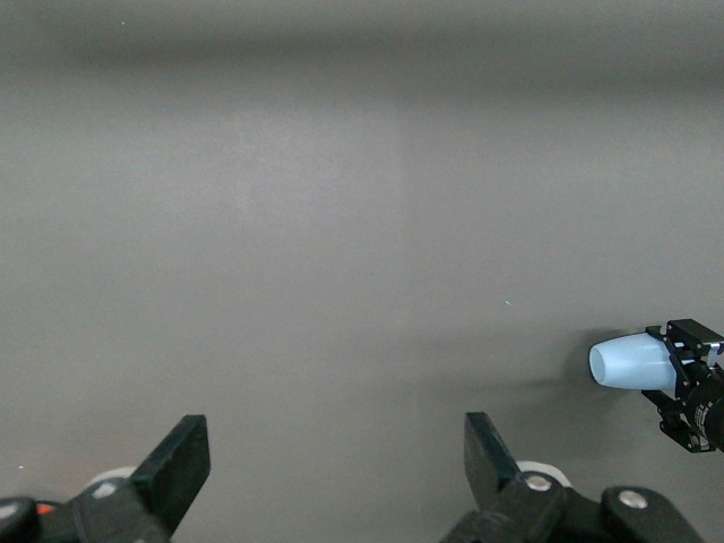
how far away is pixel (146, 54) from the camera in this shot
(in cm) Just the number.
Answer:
56.0
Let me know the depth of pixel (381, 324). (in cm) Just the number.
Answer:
60.1
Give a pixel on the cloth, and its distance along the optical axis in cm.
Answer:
Not visible
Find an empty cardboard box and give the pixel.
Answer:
Not in view
